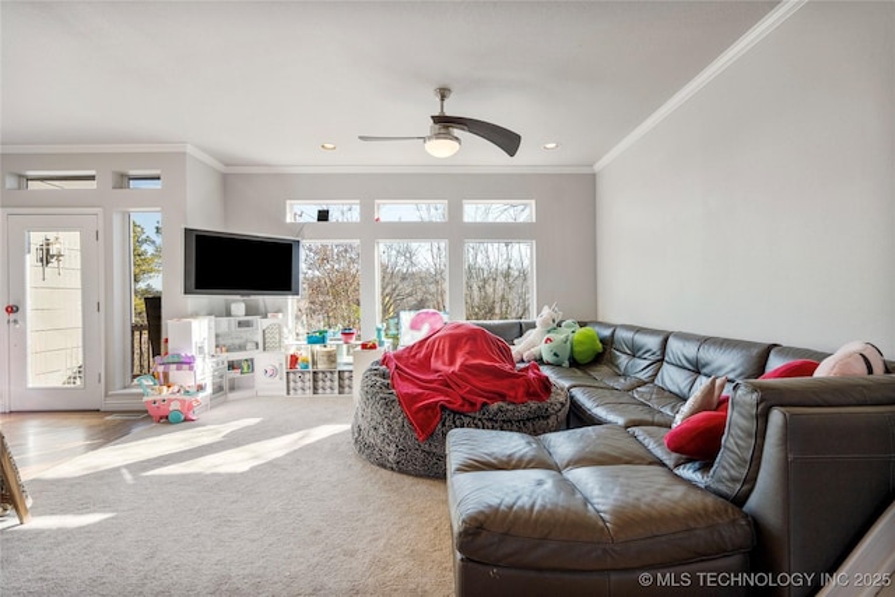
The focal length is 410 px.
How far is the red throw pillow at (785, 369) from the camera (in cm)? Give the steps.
Opposite edges: (764, 373), (816, 369)
Real size ≈ 21.8 cm
Apparent size = √((816 - 764)² + (373 - 369)²) = 52 px
Distance = focal length × real size / apparent size = 410 × 21.8 / 52 = 171.9 cm
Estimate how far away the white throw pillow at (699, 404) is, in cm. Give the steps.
Opposite edges: (721, 376), (673, 428)
Real size ≈ 31.3 cm
Apparent size = √((721 - 673)² + (428 - 376)²) = 71 px
Distance = focal length × real size / apparent size = 410 × 31.3 / 71 = 180.7 cm
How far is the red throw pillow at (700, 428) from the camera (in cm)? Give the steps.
Opposite edges: (665, 443), (729, 405)
Real size ≈ 29.0 cm
Apparent size = √((729 - 665)² + (443 - 405)²) = 74 px
Distance = focal length × real size / apparent size = 410 × 29.0 / 74 = 160.7 cm
